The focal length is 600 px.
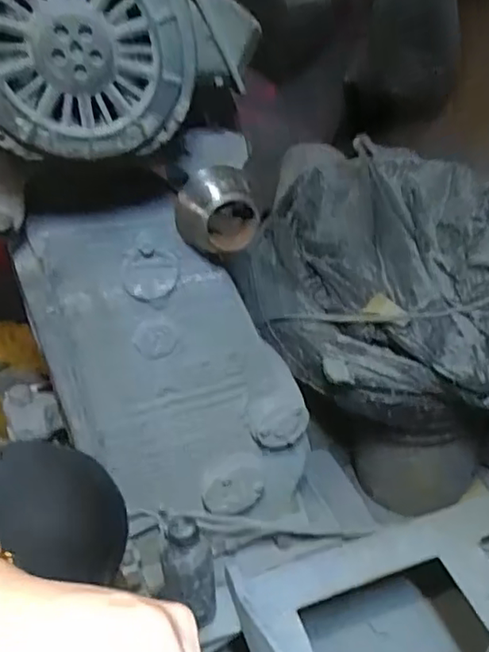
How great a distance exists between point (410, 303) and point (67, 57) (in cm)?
52.0

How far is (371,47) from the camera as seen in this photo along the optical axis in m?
0.993

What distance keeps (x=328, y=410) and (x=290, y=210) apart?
0.309m

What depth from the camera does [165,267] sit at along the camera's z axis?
617 millimetres

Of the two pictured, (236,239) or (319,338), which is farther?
(319,338)

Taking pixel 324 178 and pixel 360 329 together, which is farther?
pixel 324 178

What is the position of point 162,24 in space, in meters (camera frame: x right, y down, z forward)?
(-0.051, -0.204, 0.460)

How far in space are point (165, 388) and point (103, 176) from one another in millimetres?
227

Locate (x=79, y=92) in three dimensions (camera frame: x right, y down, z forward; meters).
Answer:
(-0.106, -0.154, 0.456)

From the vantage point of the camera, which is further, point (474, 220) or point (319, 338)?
point (474, 220)

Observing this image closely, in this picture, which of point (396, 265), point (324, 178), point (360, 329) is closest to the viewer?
point (360, 329)

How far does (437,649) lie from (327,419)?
15.98 inches

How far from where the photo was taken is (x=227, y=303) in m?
0.671

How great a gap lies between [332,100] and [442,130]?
21.8 cm

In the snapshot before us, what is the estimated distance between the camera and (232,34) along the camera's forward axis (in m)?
0.535

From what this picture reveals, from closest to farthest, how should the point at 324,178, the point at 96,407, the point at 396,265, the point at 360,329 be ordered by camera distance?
the point at 96,407 → the point at 360,329 → the point at 396,265 → the point at 324,178

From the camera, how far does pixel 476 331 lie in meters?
0.789

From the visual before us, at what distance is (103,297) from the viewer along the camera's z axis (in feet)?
2.021

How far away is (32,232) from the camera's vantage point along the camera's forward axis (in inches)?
22.57

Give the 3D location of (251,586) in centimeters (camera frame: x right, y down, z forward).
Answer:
(0.9, 31.8, 70.0)

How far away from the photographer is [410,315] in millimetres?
803

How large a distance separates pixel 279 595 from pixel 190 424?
0.761 ft

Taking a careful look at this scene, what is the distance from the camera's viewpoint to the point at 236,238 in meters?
0.596
